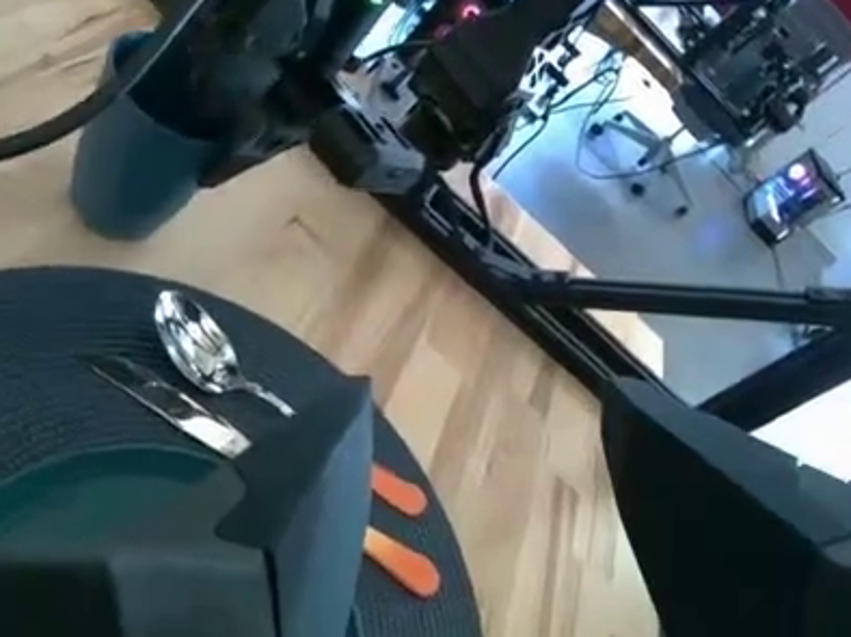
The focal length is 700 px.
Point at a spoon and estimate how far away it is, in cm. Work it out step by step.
Pixel: (197, 342)
Opposite edges: (193, 384), (234, 348)
Span in the image = sqrt((234 - 193)^2 + (384 - 348)^2) = 55 px
True span ≈ 2.8 cm
Depth = focal length * true span / span in the image = 700 * 2.8 / 55 = 35.6 cm
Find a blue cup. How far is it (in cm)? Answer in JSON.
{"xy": [143, 156], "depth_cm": 36.1}
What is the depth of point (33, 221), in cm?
38.5
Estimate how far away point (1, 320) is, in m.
0.339
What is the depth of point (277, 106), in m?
0.342
